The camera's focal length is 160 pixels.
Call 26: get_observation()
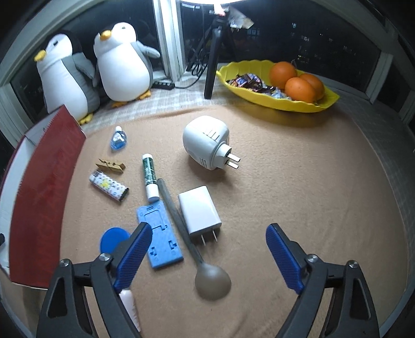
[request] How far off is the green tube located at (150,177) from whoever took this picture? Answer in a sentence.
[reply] The camera sees the green tube located at (150,177) at a depth of 19.7 centimetres.
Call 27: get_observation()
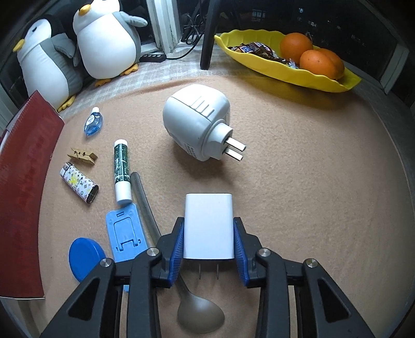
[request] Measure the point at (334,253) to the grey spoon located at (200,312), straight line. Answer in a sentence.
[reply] The distance separating the point at (334,253) and the grey spoon located at (200,312) is roughly 13.6 centimetres.
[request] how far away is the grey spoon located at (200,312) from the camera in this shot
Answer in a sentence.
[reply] The grey spoon located at (200,312) sits 9.5 centimetres from the camera.
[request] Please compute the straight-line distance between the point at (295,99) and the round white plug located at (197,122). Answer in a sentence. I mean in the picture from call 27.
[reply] The distance of the point at (295,99) from the round white plug located at (197,122) is about 17.5 centimetres.
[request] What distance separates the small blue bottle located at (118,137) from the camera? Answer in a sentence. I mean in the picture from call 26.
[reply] Seen from the camera, the small blue bottle located at (118,137) lies at a depth of 23.6 centimetres.
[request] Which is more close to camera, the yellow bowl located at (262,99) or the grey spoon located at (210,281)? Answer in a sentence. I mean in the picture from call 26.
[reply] From the camera's viewpoint, the closer of the yellow bowl located at (262,99) and the grey spoon located at (210,281) is the grey spoon.
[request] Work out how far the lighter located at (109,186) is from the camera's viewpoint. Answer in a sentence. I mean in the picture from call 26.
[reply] From where the picture was taken, the lighter located at (109,186) is about 19.7 centimetres away.
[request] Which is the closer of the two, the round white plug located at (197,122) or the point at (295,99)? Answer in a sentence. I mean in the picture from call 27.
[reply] Looking at the round white plug located at (197,122) and the point at (295,99), what sits nearer the lens is the round white plug located at (197,122).
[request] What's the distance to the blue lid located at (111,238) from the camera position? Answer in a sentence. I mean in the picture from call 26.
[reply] The z-distance from the camera to the blue lid located at (111,238) is 15.8 centimetres.
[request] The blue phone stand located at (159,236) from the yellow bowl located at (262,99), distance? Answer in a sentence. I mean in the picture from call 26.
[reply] The blue phone stand located at (159,236) and the yellow bowl located at (262,99) sit about 26.0 centimetres from each other.
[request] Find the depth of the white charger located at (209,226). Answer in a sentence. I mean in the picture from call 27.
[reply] The depth of the white charger located at (209,226) is 10.7 centimetres.
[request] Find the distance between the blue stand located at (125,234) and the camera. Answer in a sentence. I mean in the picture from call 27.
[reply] The estimated depth of the blue stand located at (125,234) from the camera is 12.2 centimetres.
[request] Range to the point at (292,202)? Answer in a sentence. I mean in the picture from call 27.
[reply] Relative to the camera, the point at (292,202) sits at a depth of 13.3 centimetres.
